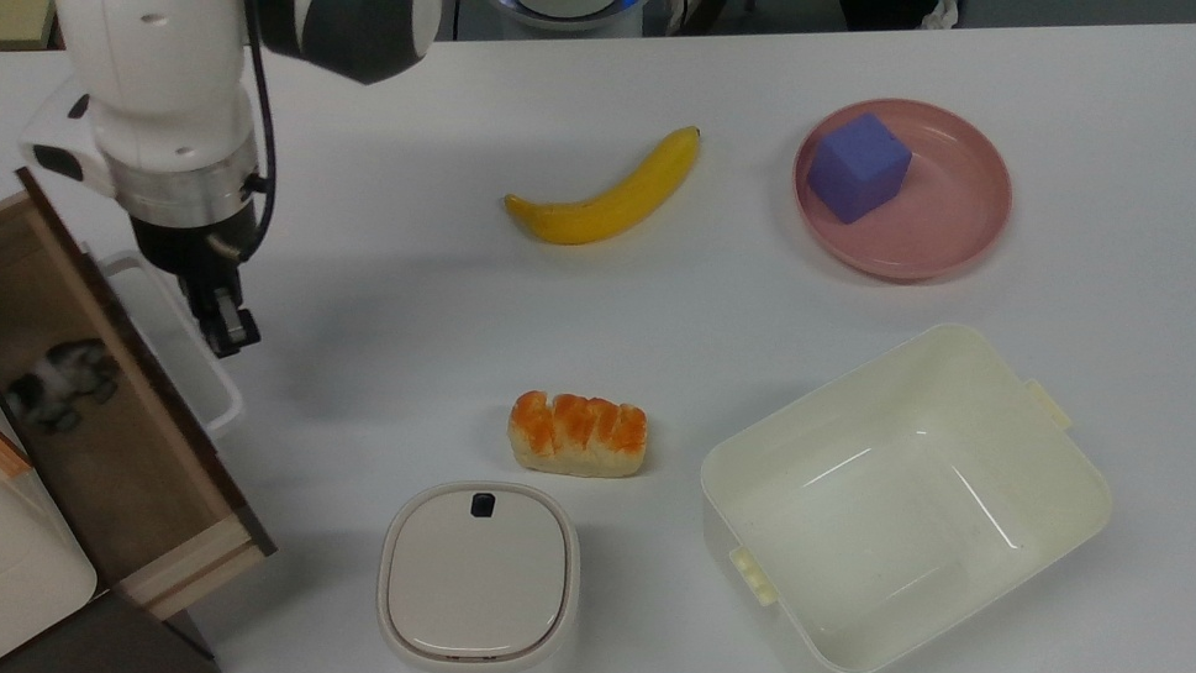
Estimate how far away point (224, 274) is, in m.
0.707
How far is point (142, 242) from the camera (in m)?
0.682
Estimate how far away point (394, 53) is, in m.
0.629
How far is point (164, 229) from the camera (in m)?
0.663
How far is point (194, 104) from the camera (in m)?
0.579
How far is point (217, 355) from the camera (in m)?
0.812
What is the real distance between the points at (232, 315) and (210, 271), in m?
0.039
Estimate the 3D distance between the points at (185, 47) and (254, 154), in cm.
11.0
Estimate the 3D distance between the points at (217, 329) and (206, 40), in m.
0.229
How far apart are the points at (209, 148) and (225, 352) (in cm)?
23.2
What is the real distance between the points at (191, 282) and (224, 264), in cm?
4.1
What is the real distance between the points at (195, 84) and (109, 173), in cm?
9.8
